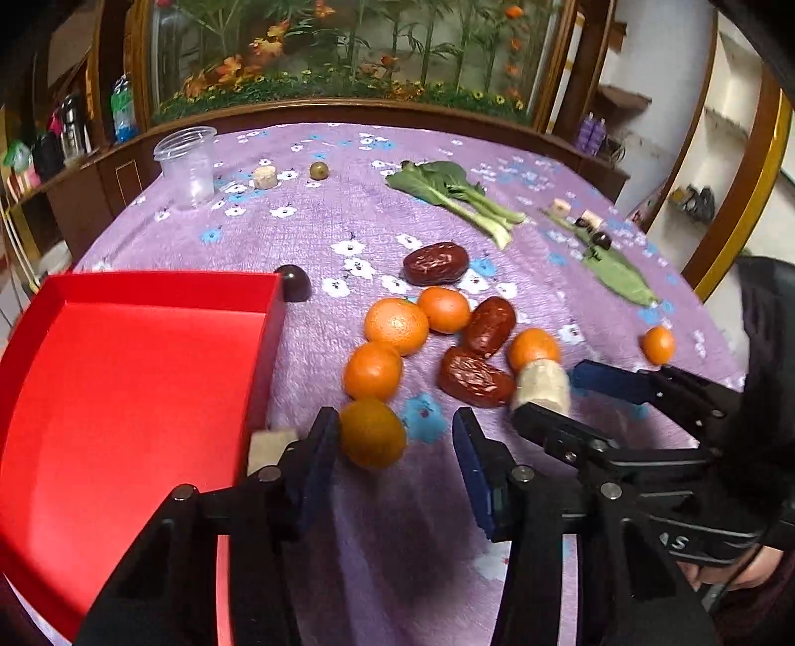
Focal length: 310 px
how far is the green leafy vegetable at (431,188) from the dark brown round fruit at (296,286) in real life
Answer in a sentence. The distance separating the dark brown round fruit at (296,286) and the green leafy vegetable at (431,188) is roughly 20.7 cm.
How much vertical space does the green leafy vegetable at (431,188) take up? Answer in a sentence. The green leafy vegetable at (431,188) rises 2.1 cm from the work surface.
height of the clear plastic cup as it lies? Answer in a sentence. In this pose, the height of the clear plastic cup is 7.9 cm.
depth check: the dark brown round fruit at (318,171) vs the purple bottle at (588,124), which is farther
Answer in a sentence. Of the dark brown round fruit at (318,171) and the purple bottle at (588,124), the one sitting further away is the purple bottle.
